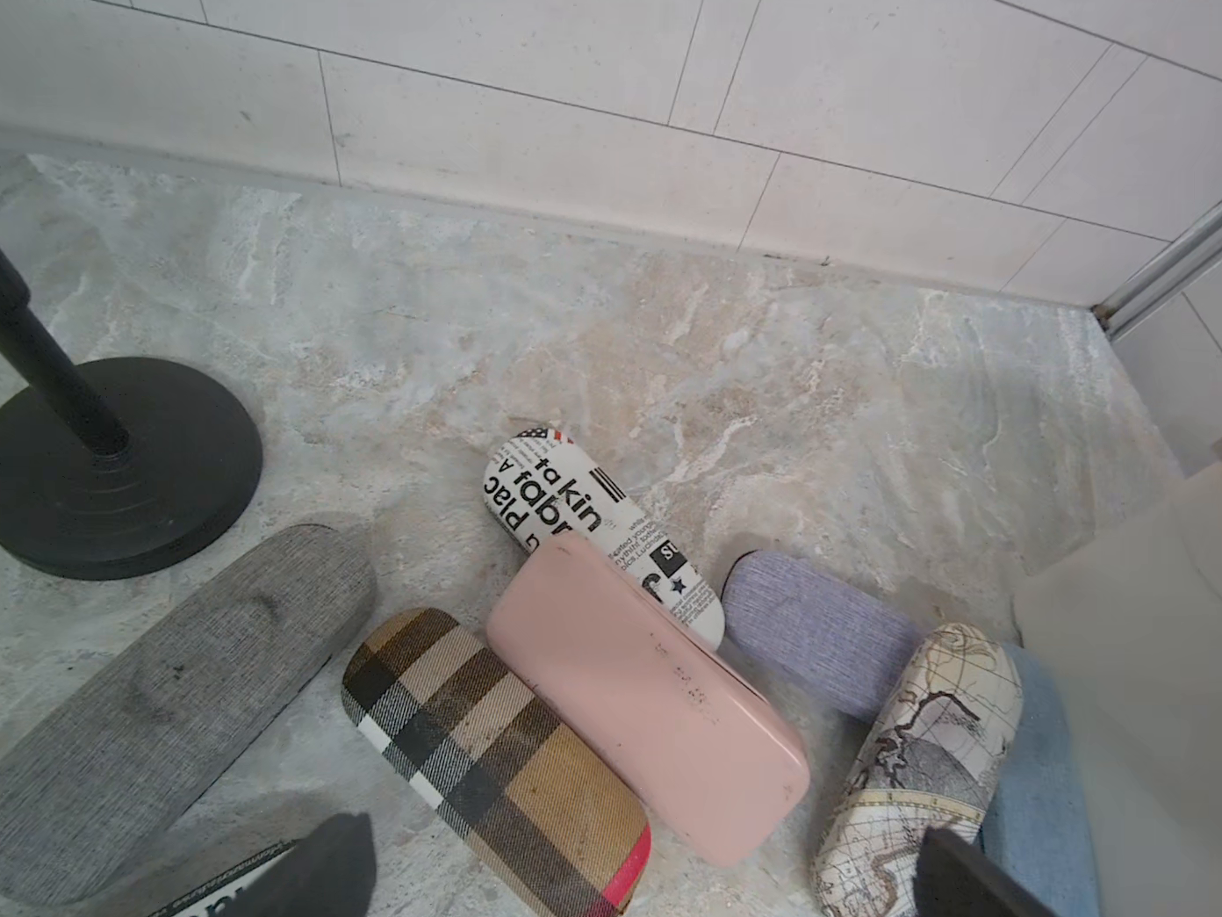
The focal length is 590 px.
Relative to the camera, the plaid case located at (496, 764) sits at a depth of 25.5 cm.
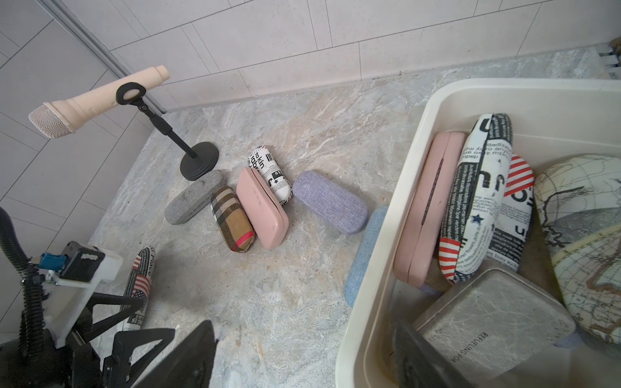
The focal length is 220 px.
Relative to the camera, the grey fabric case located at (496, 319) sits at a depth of 19.0 cm.
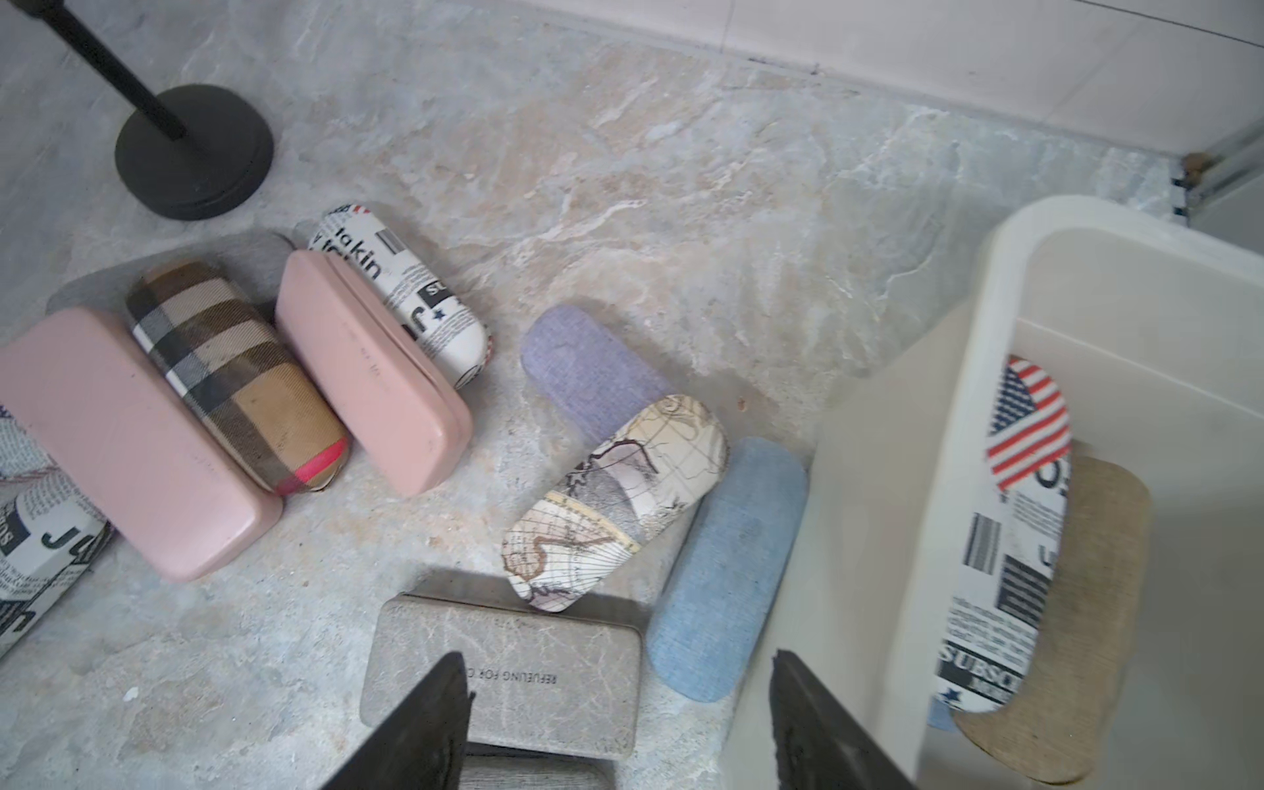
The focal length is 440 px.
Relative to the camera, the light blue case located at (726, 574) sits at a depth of 27.1 cm.
